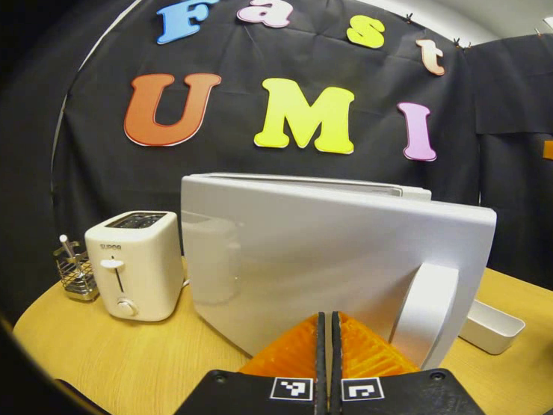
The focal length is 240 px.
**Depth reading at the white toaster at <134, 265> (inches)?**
11.4

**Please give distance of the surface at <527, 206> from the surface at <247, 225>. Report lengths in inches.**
47.9

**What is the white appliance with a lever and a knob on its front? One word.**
Toaster

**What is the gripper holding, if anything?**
The gripper doesn't appear to be holding anything.

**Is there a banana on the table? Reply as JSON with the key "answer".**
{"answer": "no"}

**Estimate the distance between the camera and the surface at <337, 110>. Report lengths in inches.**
29.6

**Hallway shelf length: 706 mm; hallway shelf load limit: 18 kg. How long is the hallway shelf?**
The hallway shelf is 706 mm long.

